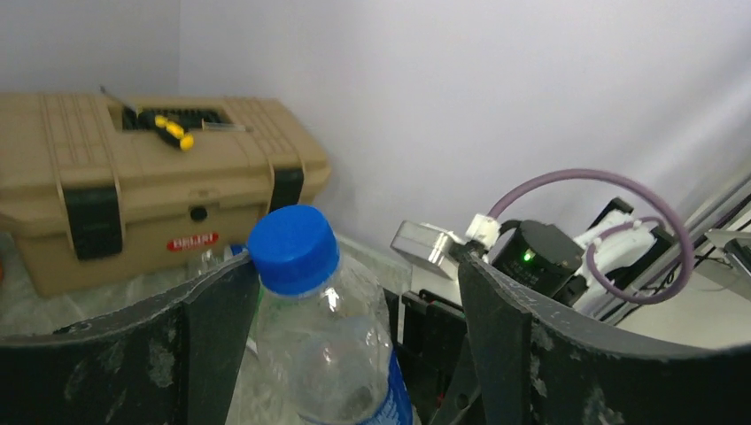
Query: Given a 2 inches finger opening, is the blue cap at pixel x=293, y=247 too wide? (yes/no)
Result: no
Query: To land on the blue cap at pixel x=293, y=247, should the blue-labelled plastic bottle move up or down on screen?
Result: up
